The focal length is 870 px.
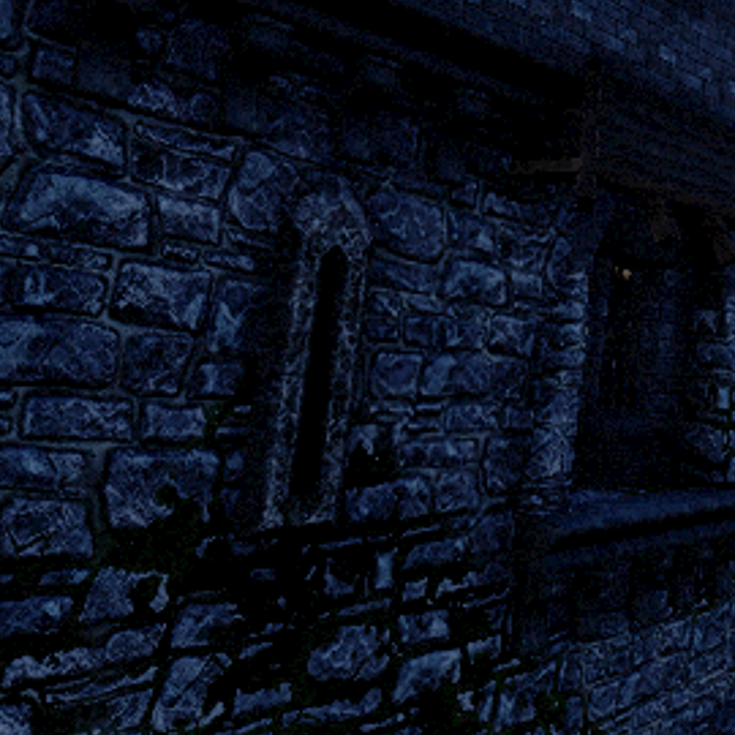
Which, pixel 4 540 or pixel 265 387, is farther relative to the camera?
pixel 265 387

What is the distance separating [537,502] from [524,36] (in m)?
4.56

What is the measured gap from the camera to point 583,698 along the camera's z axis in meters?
9.99

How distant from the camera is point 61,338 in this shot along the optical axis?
6214 mm

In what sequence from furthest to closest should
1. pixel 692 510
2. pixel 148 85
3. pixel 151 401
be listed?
pixel 692 510 → pixel 151 401 → pixel 148 85

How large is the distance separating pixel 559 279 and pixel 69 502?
489cm

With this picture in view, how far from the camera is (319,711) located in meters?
7.89

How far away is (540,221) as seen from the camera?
8.60 m

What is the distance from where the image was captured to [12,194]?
589cm

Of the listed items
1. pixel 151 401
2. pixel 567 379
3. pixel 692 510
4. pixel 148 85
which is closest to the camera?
pixel 148 85

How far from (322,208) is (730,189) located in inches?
187

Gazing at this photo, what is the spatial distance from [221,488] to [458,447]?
2.32 metres

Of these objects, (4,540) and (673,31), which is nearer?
(4,540)

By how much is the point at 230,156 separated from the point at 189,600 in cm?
323

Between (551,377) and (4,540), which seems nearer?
(4,540)

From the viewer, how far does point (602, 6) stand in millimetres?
8153

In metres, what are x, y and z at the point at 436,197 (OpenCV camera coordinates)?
(0.64, -1.56, 7.80)

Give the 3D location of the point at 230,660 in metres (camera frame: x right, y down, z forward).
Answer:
(-0.92, 2.11, 7.33)

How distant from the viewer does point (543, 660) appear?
9499 millimetres

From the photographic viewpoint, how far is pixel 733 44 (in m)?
9.59

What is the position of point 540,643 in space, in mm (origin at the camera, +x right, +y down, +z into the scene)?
(1788, 2694, 9037)

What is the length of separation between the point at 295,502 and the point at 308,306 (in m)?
1.52

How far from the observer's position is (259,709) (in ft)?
24.8
